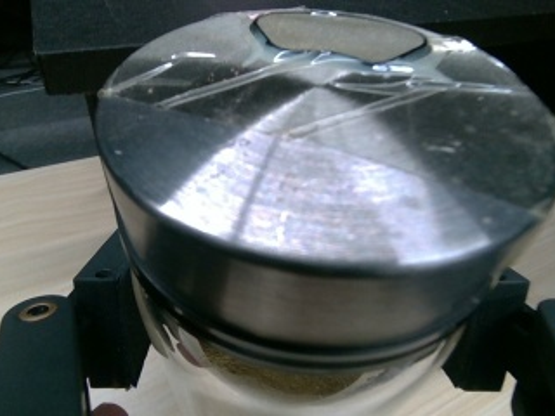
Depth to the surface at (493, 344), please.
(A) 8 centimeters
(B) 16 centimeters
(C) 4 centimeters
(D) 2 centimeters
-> (A) 8 centimeters
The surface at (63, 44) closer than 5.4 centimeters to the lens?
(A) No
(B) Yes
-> (A) No
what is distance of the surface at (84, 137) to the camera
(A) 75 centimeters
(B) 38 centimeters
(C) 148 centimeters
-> (C) 148 centimeters
